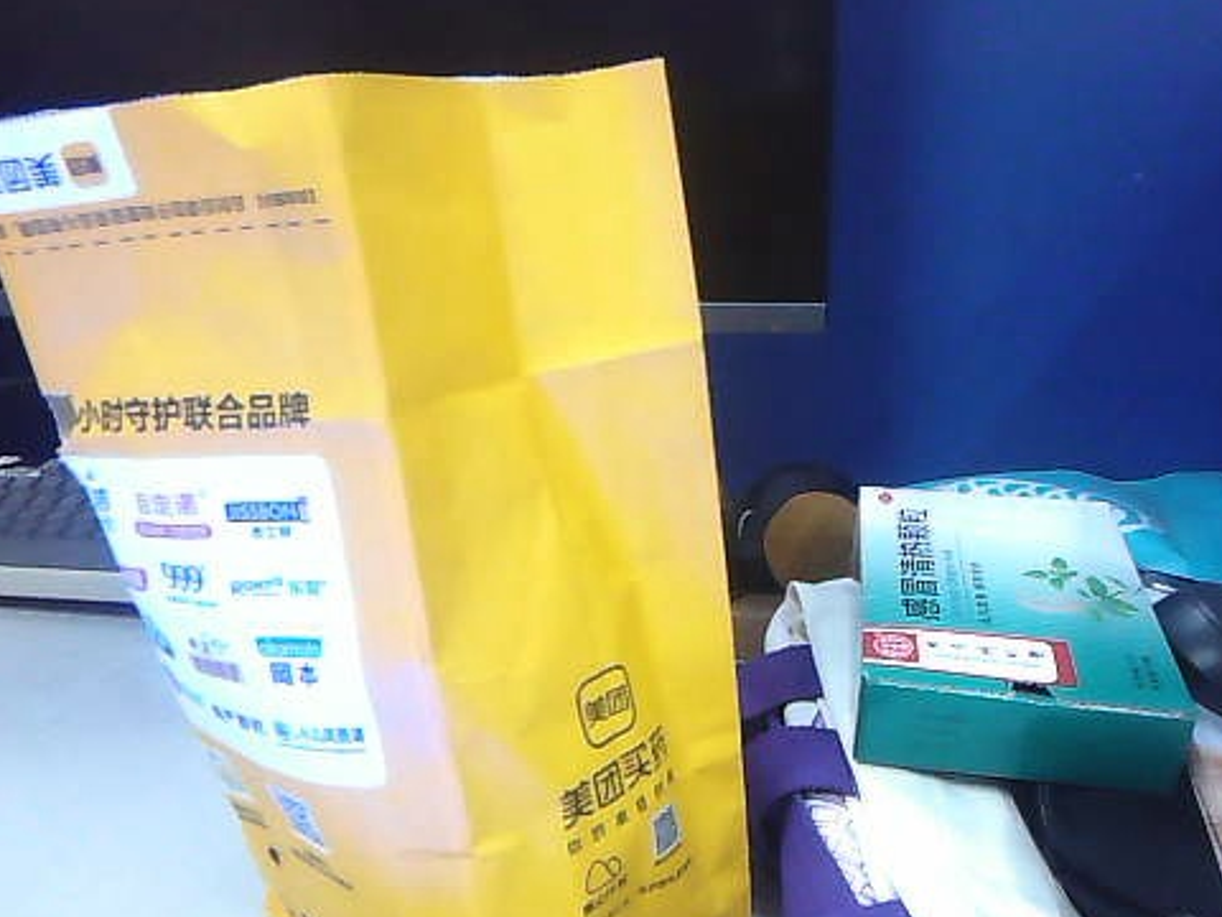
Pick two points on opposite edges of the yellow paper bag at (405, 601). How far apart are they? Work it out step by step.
Actual span ≈ 15.5 cm
Edge pixels: (153, 638), (722, 557)
Apparent span = sqrt((722 - 153)^2 + (638 - 557)^2) = 575 px
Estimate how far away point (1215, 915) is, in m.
0.34
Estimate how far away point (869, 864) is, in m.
0.36
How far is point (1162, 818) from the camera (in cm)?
37.5
